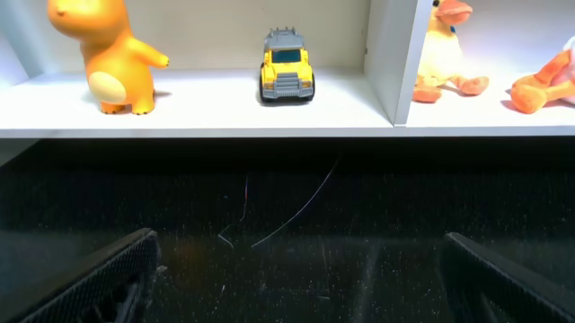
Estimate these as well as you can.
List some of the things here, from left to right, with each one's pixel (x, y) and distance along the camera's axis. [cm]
- orange dinosaur figurine: [119, 74]; 29.9 cm
- yellow toy truck: [286, 70]; 31.7 cm
- yellow duck plush toy: [441, 62]; 32.7 cm
- orange dinosaur figurine: [555, 80]; 27.8 cm

